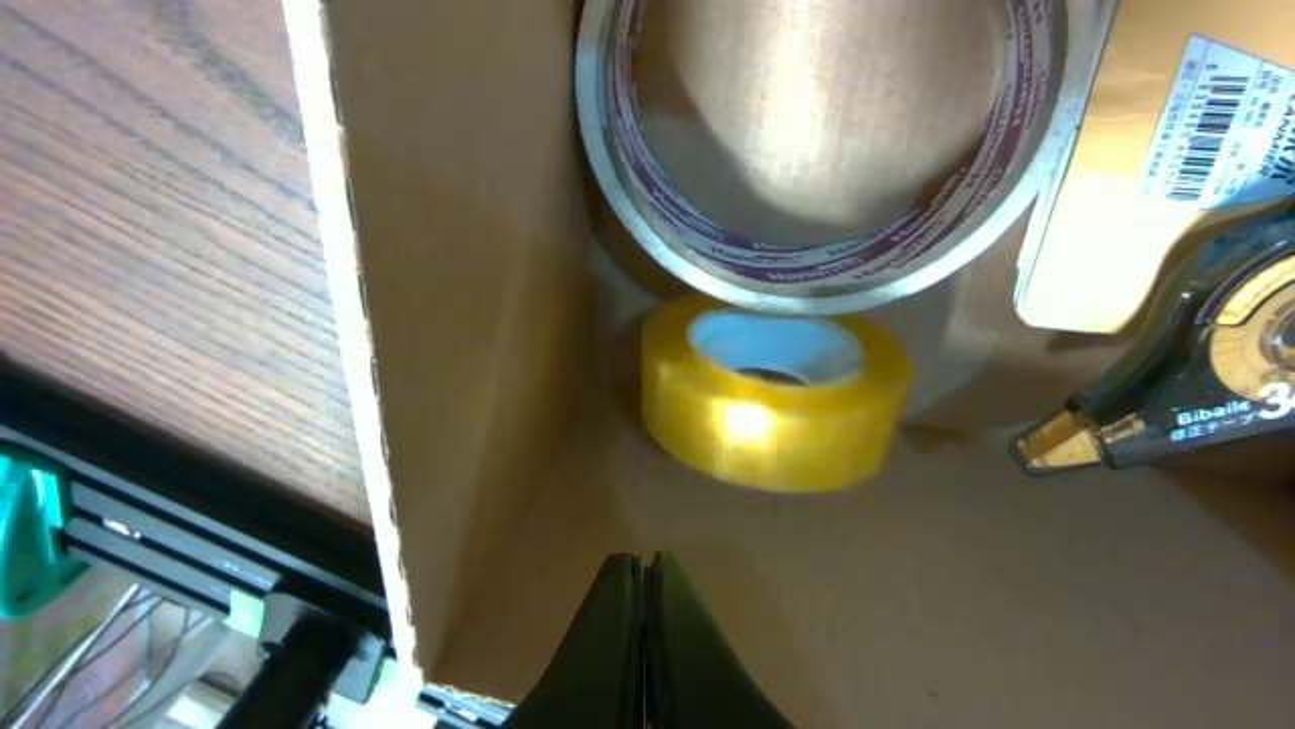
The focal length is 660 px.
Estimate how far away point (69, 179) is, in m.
0.189
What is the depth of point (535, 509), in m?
0.136
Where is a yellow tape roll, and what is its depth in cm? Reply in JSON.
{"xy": [775, 391], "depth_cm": 13.1}
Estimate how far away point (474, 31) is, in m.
0.084
